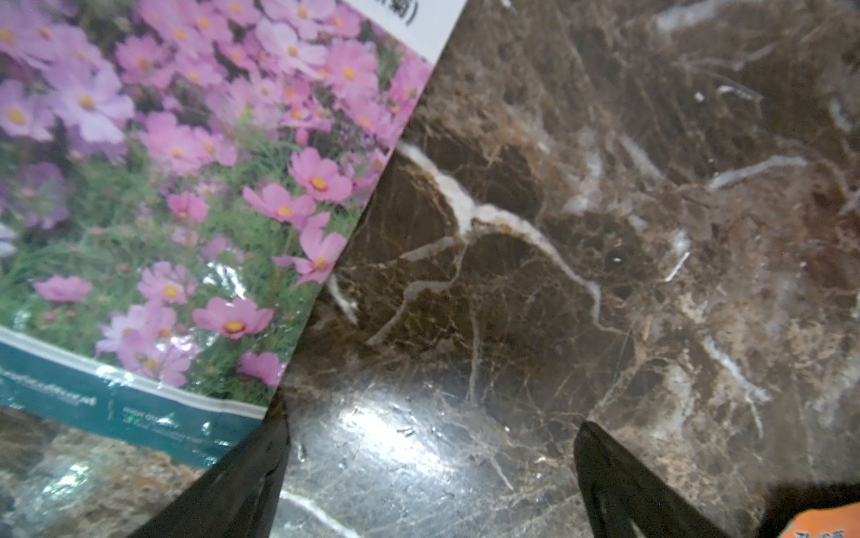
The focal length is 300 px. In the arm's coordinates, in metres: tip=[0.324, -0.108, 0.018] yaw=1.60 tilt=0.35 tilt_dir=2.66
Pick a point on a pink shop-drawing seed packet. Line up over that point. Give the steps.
Pink shop-drawing seed packet: pixel (201, 126)
Spot straight below the gripper: (421, 421)
Error right in the picture ~ -0.056 m
Error up in the picture ~ 0.086 m
Picture right, in the arm's axes = (cos(yaw), sin(yaw)) = (cos(1.60), sin(1.60)) = (-0.029, 1.000)
Picture up, in the arm's axes = (-sin(yaw), cos(yaw)) = (-1.000, -0.029)
Move = error right * picture right + error up * picture up = -0.056 * (-0.029, 1.000) + 0.086 * (-1.000, -0.029) = (-0.084, -0.058) m
New position = tip + move = (0.324, -0.108) + (-0.084, -0.058) = (0.240, -0.166) m
Length of the move = sqrt((-0.084)**2 + (-0.058)**2) = 0.102 m
Lined up already (within 0.02 m)? 0.102 >= 0.02, so no
